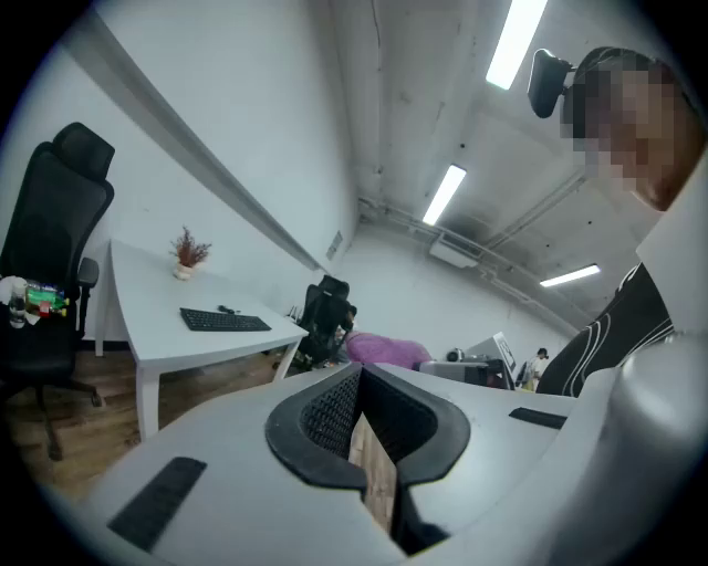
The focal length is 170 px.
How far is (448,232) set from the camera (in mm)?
2728

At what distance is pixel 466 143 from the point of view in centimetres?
142.2

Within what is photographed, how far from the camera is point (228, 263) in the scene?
4.351 ft

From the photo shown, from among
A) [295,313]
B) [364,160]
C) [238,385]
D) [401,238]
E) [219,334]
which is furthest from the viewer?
[401,238]

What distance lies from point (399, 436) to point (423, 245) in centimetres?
402.5

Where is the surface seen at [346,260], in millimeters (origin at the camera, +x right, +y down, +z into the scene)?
(-216, -504, 3737)

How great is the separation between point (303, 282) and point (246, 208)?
1.775 metres

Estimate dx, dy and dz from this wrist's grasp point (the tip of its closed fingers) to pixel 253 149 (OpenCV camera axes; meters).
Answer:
(-0.751, -1.020, 0.799)

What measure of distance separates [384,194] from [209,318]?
3.180 meters

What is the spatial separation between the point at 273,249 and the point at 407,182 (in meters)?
2.273

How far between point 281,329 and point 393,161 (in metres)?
2.628

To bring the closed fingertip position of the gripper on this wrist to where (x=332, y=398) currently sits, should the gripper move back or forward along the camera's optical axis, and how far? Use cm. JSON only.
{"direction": "back", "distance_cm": 3.6}

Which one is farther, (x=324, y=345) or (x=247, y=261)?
(x=324, y=345)

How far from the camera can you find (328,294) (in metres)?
1.720

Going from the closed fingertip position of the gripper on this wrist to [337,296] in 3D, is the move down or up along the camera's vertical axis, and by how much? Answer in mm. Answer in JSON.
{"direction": "down", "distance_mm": 95}

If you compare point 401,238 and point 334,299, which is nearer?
point 334,299

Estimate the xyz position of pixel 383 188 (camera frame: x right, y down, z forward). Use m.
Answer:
(0.487, -1.709, 2.774)

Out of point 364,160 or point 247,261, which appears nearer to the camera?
point 247,261

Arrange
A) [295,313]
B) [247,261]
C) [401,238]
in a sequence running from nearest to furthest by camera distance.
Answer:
[247,261] < [295,313] < [401,238]

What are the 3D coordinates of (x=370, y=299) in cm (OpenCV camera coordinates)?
(29.1, 35.1, 352.8)

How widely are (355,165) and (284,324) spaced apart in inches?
101.51

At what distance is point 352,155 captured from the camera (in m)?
2.154

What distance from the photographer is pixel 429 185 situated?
2.276m

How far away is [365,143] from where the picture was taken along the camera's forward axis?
6.226 ft

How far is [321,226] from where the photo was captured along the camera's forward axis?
2.353 m

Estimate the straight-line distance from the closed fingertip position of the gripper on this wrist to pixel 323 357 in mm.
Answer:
1927

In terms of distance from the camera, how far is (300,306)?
10.214ft
